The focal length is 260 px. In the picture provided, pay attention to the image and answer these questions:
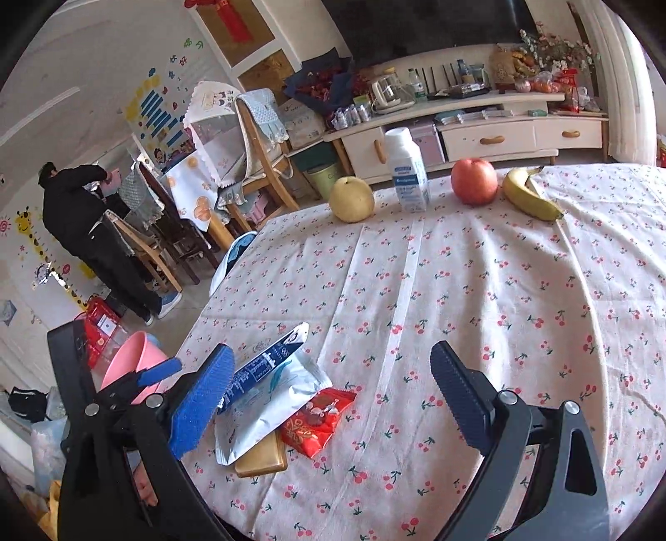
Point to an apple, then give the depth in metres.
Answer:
[475, 180], 0.316 metres

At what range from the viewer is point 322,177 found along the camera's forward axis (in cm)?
156.3

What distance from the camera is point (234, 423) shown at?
0.698ft

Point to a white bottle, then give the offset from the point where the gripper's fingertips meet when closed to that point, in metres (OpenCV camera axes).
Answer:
(407, 170), offset (0.107, -0.194, 0.222)

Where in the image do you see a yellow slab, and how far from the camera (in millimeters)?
(262,457), 195 millimeters

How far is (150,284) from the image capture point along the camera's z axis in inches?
87.38

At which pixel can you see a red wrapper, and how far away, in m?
(316, 420), 0.198 m

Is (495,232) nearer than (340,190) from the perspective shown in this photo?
Yes

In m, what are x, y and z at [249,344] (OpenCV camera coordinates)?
(-0.119, 0.096, 0.336)

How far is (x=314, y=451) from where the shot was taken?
0.18 m

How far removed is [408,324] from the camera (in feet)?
0.84

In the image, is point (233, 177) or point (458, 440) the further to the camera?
point (233, 177)

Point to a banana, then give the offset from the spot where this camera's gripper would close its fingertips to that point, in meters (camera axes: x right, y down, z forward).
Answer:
[529,199], offset (0.267, -0.141, 0.138)

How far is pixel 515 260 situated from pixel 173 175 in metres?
1.54

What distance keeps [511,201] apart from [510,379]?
26.8cm

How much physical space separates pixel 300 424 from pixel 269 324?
17.3cm

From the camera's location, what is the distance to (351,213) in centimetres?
42.9

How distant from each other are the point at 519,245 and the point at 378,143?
1220 millimetres

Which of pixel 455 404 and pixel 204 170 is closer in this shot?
pixel 455 404

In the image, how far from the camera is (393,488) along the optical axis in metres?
0.14

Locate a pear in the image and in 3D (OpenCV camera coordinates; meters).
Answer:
(352,199), at (0.029, -0.127, 0.413)

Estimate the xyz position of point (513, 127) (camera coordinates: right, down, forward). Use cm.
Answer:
(93.3, -77.7, 92.7)

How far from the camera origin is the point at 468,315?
23.0 cm
